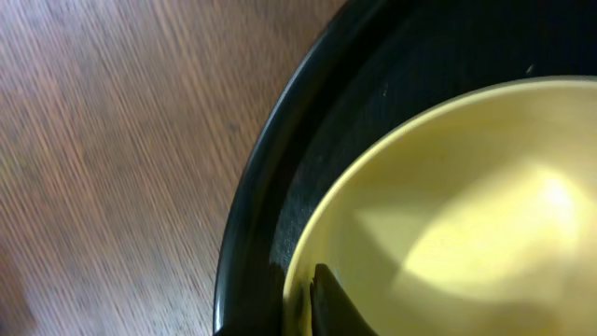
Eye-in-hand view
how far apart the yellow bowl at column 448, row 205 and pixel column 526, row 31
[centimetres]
6.5 centimetres
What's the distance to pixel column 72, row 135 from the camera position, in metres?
0.123 metres
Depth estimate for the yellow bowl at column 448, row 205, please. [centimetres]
11.0 centimetres
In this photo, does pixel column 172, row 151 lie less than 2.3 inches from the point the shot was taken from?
no
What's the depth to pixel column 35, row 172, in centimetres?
12.7 centimetres
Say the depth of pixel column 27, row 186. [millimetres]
128 millimetres
